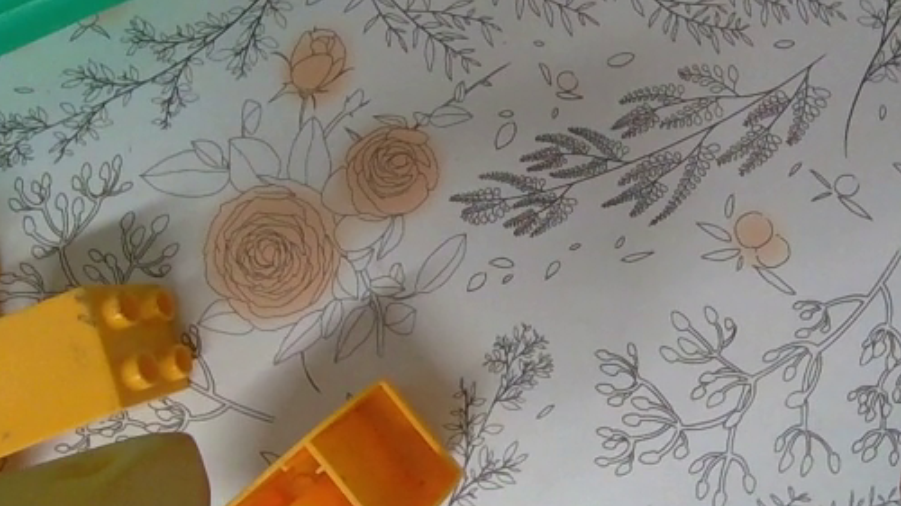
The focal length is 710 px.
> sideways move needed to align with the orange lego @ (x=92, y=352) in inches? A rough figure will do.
4 in left to line up with the orange lego @ (x=92, y=352).
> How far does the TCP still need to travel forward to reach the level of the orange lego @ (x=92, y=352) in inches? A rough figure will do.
I'd say 3 in.
